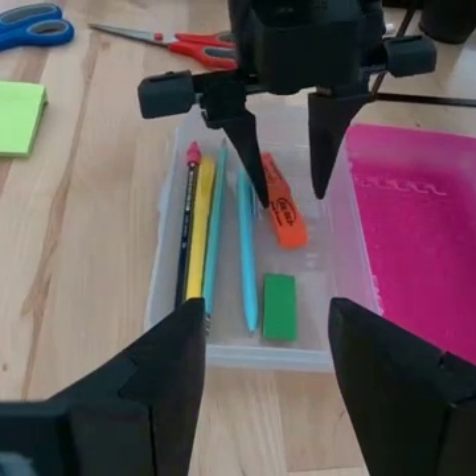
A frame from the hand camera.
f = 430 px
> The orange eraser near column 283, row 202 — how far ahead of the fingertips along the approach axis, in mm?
The orange eraser near column 283, row 202: 218 mm.
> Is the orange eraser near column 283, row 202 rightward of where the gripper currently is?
yes
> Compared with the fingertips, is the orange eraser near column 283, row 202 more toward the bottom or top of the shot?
The orange eraser near column 283, row 202 is nearer the top of the shot than the fingertips.
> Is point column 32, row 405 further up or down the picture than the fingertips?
In the picture, point column 32, row 405 appears further down.
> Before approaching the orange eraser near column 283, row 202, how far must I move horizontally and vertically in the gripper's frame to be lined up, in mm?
It's 34 mm right and 33 mm down.
